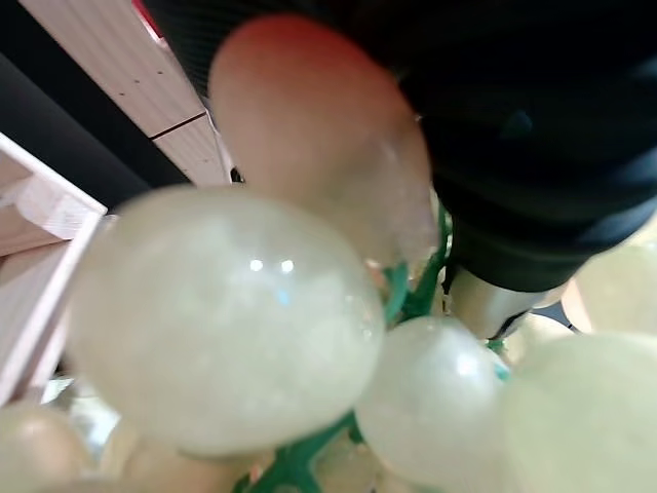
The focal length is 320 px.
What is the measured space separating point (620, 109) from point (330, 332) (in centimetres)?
7.1

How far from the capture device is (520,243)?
6.2 cm

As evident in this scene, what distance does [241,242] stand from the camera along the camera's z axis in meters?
0.08

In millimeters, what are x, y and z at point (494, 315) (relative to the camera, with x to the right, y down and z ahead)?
(39, 12, 79)

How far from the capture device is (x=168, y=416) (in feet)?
0.25

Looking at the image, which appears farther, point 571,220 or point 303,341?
point 303,341

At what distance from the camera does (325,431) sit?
0.08 metres

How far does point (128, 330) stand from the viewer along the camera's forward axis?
76mm

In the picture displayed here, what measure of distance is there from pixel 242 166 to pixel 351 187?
0.087 feet

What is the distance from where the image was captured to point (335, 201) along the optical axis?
0.259 ft

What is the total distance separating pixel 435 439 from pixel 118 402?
0.241 feet

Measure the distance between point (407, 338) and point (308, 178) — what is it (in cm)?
4.8

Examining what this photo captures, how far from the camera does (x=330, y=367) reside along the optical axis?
82 mm

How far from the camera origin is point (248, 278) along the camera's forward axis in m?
0.08

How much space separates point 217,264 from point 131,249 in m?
0.02

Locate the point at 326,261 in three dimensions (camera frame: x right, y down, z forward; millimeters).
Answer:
(-2, -1, 86)

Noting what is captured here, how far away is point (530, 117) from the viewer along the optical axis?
0.06m

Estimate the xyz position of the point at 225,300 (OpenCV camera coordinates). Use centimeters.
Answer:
(-2.7, 0.8, 7.7)
